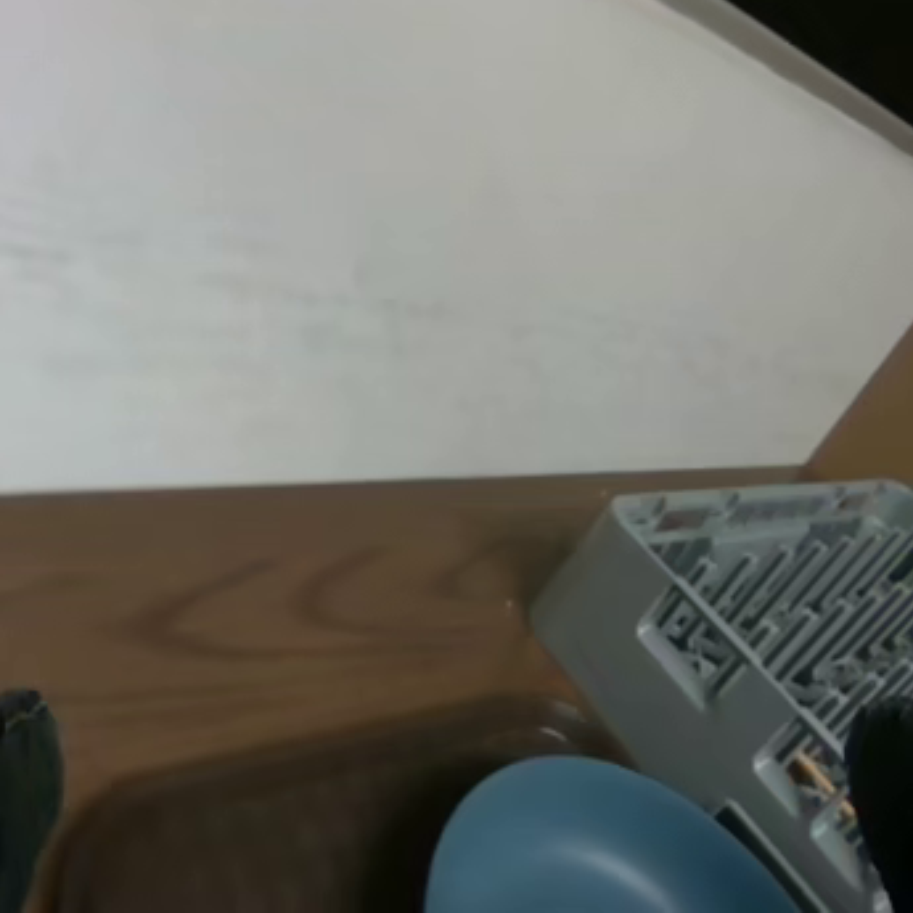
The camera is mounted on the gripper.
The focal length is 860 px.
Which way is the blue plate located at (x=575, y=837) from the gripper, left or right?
right
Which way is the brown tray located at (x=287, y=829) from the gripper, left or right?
left
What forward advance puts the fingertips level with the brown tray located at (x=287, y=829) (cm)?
18.9 centimetres
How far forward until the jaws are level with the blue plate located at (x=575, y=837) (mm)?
212 millimetres
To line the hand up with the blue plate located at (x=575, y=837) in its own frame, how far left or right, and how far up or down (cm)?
5.7 centimetres to the right, then 27.9 centimetres down
